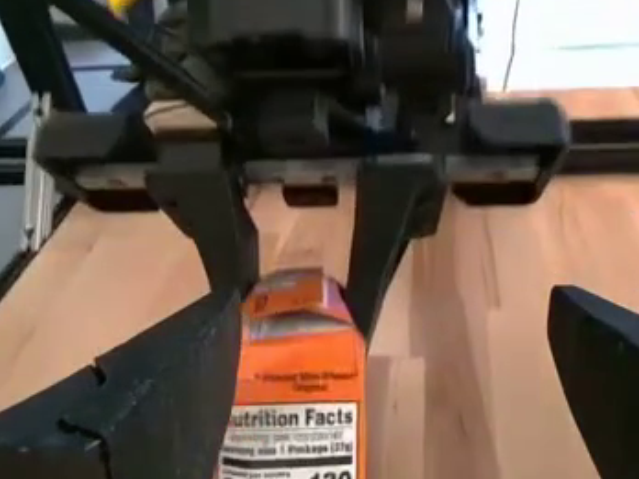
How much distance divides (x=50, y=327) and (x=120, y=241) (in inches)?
4.30

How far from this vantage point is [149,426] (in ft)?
0.235

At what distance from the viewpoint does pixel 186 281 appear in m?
0.517

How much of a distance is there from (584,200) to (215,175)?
1.427 feet

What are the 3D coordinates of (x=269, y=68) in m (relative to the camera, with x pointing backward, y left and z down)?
(-0.185, 0.016, -0.054)

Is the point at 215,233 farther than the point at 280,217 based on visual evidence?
No

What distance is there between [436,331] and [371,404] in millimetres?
78

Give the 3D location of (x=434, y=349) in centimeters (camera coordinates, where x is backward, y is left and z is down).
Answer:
(-42.7, -8.2, 7.8)

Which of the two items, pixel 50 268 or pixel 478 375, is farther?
pixel 50 268

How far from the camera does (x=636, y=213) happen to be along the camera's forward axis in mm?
510

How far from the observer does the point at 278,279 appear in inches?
7.36

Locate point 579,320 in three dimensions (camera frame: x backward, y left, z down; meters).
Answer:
(-0.092, -0.041, 0.013)

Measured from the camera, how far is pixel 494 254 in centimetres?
49.4

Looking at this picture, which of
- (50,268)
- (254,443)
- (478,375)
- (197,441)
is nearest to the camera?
(197,441)

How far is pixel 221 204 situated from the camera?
19.9 cm

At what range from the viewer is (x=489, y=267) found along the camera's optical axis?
1.586ft

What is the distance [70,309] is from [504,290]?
0.356m

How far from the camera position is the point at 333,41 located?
161 millimetres

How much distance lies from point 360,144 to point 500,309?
11.00 inches

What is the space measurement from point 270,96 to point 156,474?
5.73 inches

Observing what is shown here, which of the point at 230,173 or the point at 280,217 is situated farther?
the point at 280,217

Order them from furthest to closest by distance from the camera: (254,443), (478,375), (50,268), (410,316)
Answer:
(50,268) > (410,316) > (478,375) > (254,443)

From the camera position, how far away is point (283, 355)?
153 millimetres
